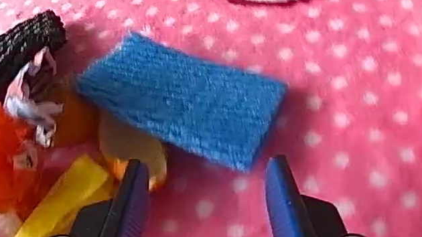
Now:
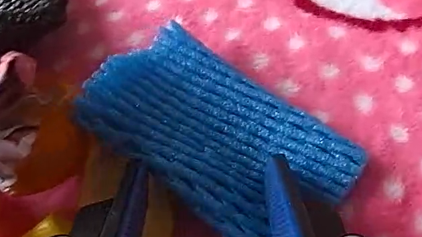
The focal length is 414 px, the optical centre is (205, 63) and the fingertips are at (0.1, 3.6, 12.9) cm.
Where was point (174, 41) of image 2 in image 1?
[135, 42]
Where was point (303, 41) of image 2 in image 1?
[236, 24]
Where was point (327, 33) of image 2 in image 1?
[253, 15]
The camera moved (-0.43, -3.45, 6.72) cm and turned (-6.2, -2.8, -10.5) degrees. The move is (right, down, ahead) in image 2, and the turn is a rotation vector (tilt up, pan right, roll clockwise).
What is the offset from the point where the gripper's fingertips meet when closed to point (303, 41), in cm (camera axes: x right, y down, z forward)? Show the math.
Same point in image 1: (236, 24)
Lens distortion: small
With the camera's turn undone = (236, 24) rotated by (6.2, 2.8, 10.5) degrees = (268, -14)
Shift in y = -14 - 41 = -55 px
Pixels from centre = -14 - 63 = -77 px
Depth = (focal length × move down - pixels from centre × move ahead) / shift = (414 × (-3.45) - (-77) × 6.72) / (-55) = (-1428.3 - (-517.44)) / (-55) = -910.86 / (-55) = 16.6 cm
Right of the camera = (x - centre x) × depth / focal length = (303 - 205) × 16.6 / 414 = 3.9 cm
Down from the camera = (y - centre y) × depth / focal length = (41 - 63) × 16.6 / 414 = -0.9 cm
Offset = (right, down, depth) - fingertips = (3.9, -0.9, 16.6) - (0.1, 3.6, 12.9) = (3.8, -4.5, 3.7) cm
Is that point where the fingertips would close? no
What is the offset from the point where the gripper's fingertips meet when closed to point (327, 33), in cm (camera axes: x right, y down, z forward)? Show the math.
Same point in image 1: (253, 15)
Lens distortion: small
With the camera's turn undone = (253, 15) rotated by (6.2, 2.8, 10.5) degrees = (287, -20)
Shift in y = -20 - 33 = -53 px
Pixels from centre = -20 - 63 = -83 px
Depth = (focal length × move down - pixels from centre × move ahead) / shift = (414 × (-3.45) - (-83) × 6.72) / (-53) = (-1428.3 - (-557.76)) / (-53) = -870.54 / (-53) = 16.4 cm
Right of the camera = (x - centre x) × depth / focal length = (327 - 205) × 16.4 / 414 = 4.8 cm
Down from the camera = (y - centre y) × depth / focal length = (33 - 63) × 16.4 / 414 = -1.2 cm
Offset = (right, down, depth) - fingertips = (4.8, -1.2, 16.4) - (0.1, 3.6, 12.9) = (4.7, -4.8, 3.5) cm
Is that point where the fingertips would close? no
